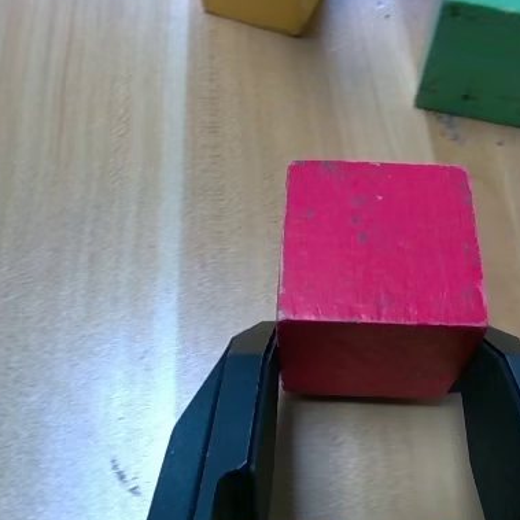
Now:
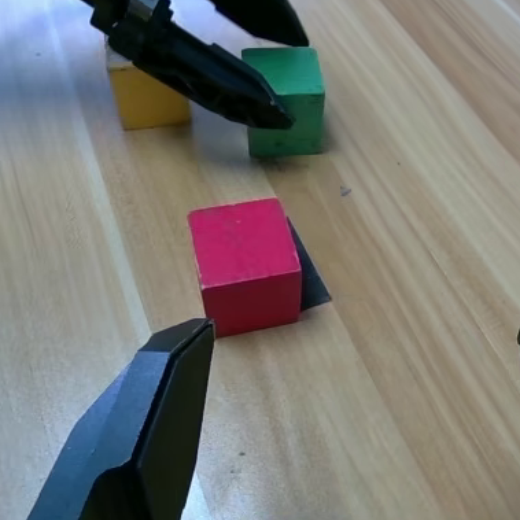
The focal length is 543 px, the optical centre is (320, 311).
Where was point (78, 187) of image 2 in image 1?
[149, 88]
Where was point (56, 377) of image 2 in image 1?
[8, 390]
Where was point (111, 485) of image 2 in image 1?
on the gripper
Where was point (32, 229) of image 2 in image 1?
[61, 135]
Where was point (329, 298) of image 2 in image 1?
hidden
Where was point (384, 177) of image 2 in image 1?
out of view
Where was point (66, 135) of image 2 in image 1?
[158, 7]
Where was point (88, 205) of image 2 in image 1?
[153, 119]
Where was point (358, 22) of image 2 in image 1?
out of view
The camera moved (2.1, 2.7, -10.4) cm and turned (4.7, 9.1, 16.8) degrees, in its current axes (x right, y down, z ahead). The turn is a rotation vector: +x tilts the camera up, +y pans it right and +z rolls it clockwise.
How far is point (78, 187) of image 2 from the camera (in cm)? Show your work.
In image 1: (149, 88)
Lens distortion: small
With the camera's turn undone = (149, 88) rotated by (-4.7, -9.1, -16.8) degrees = (0, 197)
Disparity in x = 0 - 78 = -78 px
Pixels from centre = 0 - 320 = -320 px
Depth = (focal length * move right - pixels from centre * move ahead) / disparity = (543 * 2.1 - (-320) * (-10.4)) / (-78) = (1140.3 - 3328) / (-78) = -2187.7 / (-78) = 28.0 cm
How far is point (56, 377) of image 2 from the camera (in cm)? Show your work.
In image 1: (8, 390)
Lens distortion: small
With the camera's turn undone = (8, 390) rotated by (-4.7, -9.1, -16.8) degrees = (-78, 560)
Disparity in y = 560 - 377 = 183 px
Pixels from centre = 560 - 311 = 249 px
Depth = (focal length * move down - pixels from centre * move ahead) / disparity = (543 * 2.7 - 249 * (-10.4)) / 183 = (1466.1 - (-2589.6)) / 183 = 4055.7 / 183 = 22.2 cm
